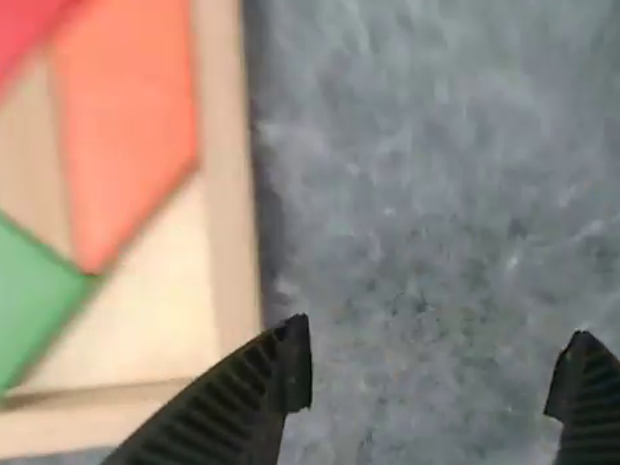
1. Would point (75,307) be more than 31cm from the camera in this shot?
no
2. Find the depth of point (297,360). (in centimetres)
12.1cm
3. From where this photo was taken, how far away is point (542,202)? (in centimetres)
14.9cm
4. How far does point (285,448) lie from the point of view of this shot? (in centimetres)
15.5cm
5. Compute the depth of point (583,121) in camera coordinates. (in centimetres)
14.7cm
